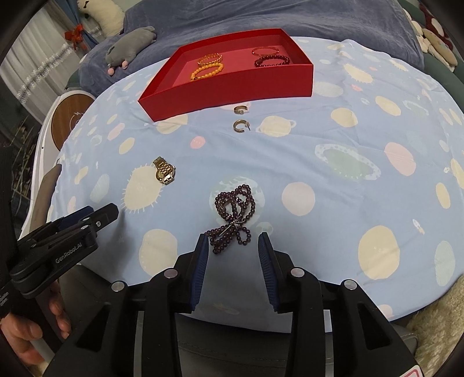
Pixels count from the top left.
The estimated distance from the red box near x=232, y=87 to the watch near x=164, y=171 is 13.3 centimetres.
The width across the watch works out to 2.3 centimetres.
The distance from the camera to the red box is 19.7 centimetres.
